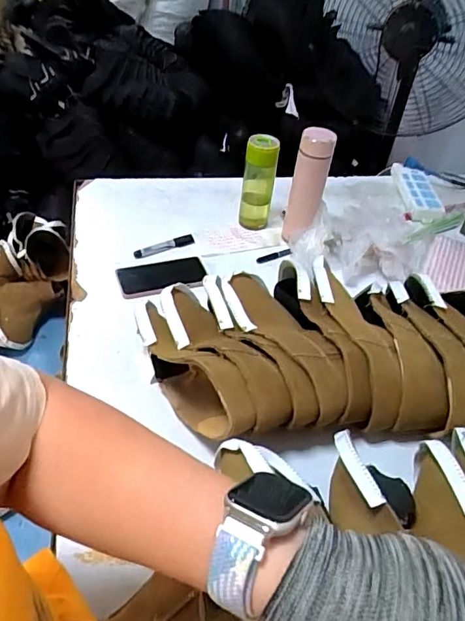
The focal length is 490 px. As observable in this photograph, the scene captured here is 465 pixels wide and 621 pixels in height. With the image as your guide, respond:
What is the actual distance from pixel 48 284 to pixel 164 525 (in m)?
1.681

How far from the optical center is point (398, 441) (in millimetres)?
705

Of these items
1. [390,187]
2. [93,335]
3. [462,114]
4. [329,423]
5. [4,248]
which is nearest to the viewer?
[329,423]

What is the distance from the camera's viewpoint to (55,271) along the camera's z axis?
177.9cm

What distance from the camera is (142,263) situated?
959 mm

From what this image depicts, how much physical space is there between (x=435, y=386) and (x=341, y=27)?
1.556m

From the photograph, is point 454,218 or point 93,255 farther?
point 454,218

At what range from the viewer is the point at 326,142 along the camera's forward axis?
914 millimetres

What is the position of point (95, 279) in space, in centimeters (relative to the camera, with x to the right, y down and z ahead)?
(-25.1, -5.7, 89.2)

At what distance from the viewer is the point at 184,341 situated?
665mm

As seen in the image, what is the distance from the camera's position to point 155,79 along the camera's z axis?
213.5 centimetres

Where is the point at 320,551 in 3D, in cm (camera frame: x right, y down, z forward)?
(4.4, 12.1, 24.4)

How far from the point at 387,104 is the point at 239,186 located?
0.870 metres

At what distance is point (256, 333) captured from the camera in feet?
2.180

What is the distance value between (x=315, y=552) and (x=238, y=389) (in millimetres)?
323

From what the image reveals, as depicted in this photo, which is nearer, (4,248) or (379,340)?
(379,340)

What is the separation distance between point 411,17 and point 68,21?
1.550m

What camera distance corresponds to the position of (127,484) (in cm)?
28.1

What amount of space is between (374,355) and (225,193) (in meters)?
0.662

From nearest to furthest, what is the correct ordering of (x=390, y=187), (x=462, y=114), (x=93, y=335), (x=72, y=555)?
1. (x=72, y=555)
2. (x=93, y=335)
3. (x=390, y=187)
4. (x=462, y=114)

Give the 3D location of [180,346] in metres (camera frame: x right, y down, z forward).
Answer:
(-0.071, 0.048, 0.662)

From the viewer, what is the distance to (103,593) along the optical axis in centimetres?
55.0

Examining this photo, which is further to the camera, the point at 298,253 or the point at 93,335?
the point at 298,253
